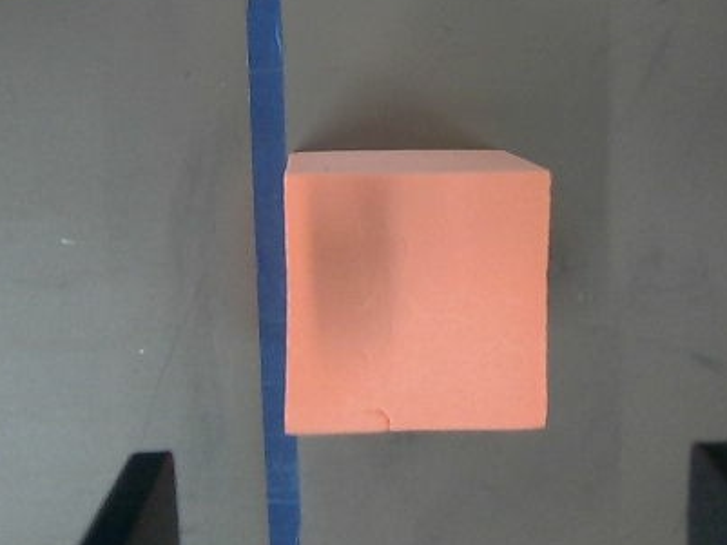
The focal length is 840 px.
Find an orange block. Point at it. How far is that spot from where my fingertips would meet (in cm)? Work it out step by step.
Where the fingertips would meet: at (427, 466), depth ≈ 16.0 cm
Orange block: at (416, 247), depth ≈ 19.0 cm
Ahead = object depth - fingertip depth = 19.0 - 16.0 = 3.0 cm
Right of the fingertips ≈ 0.0 cm
Down from the fingertips ≈ -3.9 cm
Straight-line distance = sqrt(ahead^2 + right^2 + down^2) = sqrt(3.0^2 + 0.0^2 + (-3.9)^2) = 4.9 cm
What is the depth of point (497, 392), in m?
0.193
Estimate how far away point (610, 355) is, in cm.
25.4
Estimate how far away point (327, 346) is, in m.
0.192
